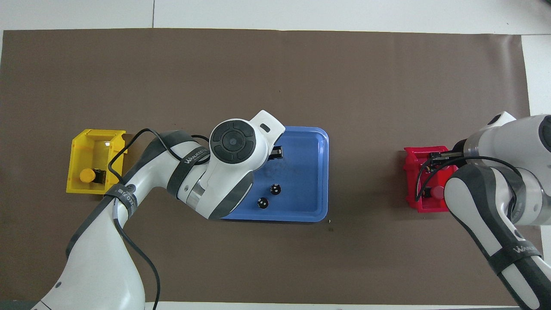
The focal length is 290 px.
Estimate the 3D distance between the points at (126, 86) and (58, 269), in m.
0.546
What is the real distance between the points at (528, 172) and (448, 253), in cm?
44.1
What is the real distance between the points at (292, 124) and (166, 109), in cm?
37.8
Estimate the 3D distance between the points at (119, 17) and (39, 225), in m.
0.659
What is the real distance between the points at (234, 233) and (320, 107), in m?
0.442
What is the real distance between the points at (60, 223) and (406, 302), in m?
0.996
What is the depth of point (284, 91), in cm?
88.2
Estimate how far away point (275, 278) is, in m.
0.817
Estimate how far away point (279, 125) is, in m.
0.595
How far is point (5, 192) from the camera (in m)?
0.843
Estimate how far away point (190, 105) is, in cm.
87.7
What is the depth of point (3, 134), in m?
0.875
